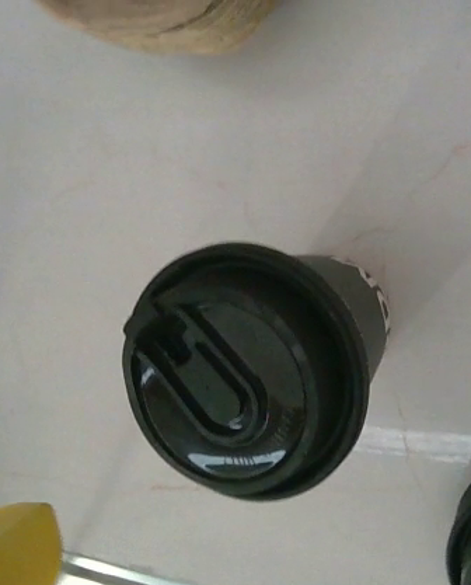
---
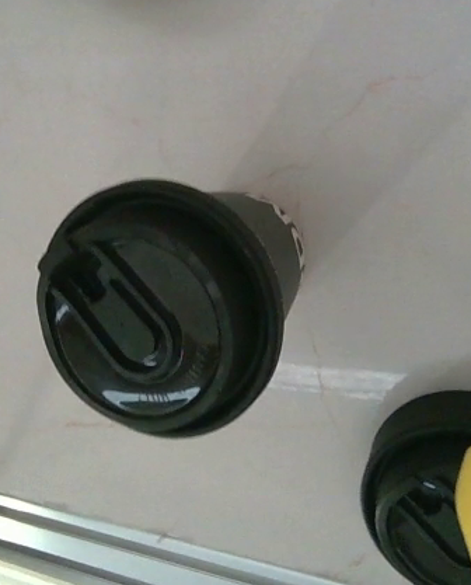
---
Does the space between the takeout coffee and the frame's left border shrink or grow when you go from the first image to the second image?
Shrink

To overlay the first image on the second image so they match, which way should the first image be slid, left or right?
Left

